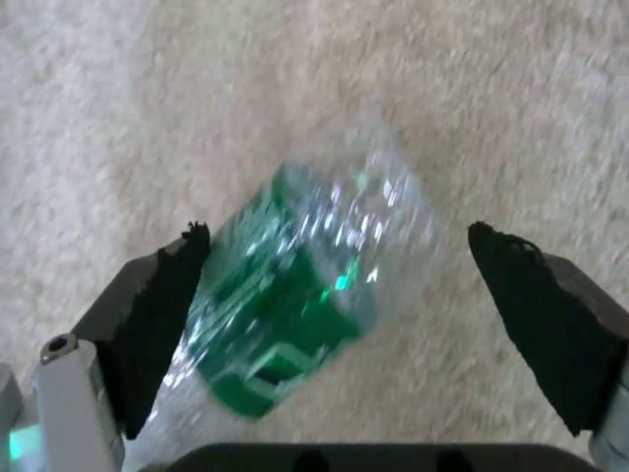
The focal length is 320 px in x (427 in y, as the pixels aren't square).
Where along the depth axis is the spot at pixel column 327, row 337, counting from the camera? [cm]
11.2 cm

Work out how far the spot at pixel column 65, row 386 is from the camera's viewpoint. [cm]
6.3 cm

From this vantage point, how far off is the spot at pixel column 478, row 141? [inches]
5.6 in

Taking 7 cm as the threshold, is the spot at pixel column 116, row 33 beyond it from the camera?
yes

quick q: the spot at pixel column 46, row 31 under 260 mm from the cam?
yes

